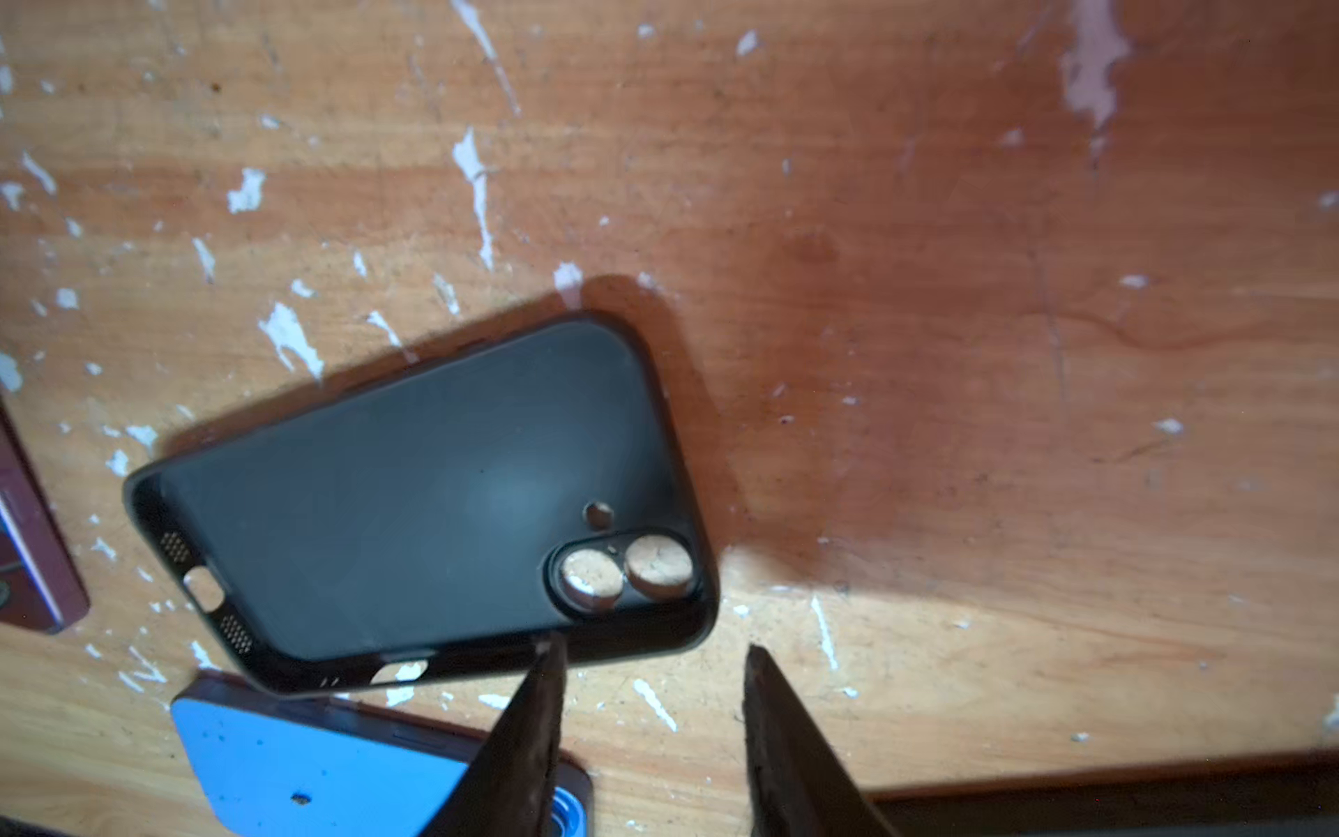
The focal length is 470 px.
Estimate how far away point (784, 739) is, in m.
0.07
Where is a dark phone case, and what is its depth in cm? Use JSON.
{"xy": [383, 521], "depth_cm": 12.1}
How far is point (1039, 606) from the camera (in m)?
0.10
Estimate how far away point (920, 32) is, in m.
0.07
